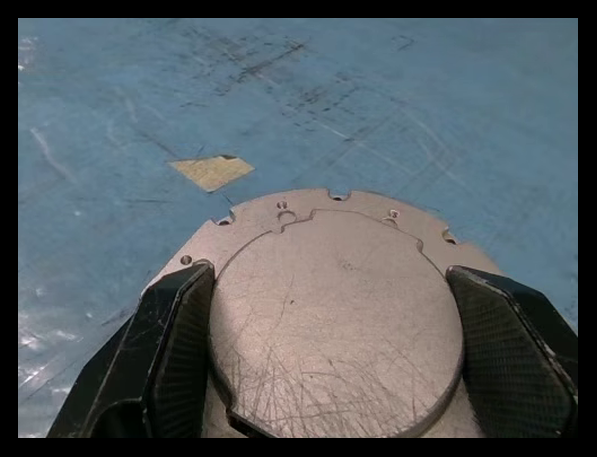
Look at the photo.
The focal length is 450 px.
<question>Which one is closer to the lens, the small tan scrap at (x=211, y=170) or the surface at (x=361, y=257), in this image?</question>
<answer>Closer: the surface at (x=361, y=257)</answer>
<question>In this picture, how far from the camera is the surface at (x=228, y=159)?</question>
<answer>Depth: 7.7 inches.</answer>
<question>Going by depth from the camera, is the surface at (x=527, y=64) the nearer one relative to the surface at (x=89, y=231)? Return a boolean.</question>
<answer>False</answer>
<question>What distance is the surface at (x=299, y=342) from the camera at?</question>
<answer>The surface at (x=299, y=342) sits about 3.6 inches away.</answer>
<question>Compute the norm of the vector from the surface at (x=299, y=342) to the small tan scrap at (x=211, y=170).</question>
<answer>I get 4.6 inches.</answer>
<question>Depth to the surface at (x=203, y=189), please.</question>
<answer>That's 7.2 inches.</answer>
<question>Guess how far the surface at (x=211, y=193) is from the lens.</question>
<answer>It's 7.1 inches away.</answer>
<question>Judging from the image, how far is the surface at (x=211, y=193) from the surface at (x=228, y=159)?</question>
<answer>Around 0.9 inches.</answer>
